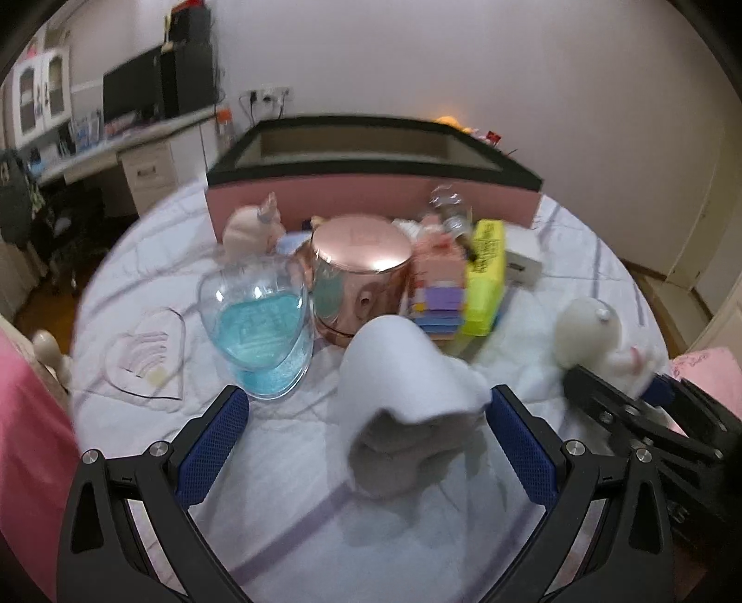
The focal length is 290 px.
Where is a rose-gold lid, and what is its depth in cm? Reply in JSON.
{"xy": [356, 243], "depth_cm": 12.3}
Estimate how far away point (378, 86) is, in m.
1.078
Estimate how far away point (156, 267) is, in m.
0.172
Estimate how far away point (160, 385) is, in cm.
11.1
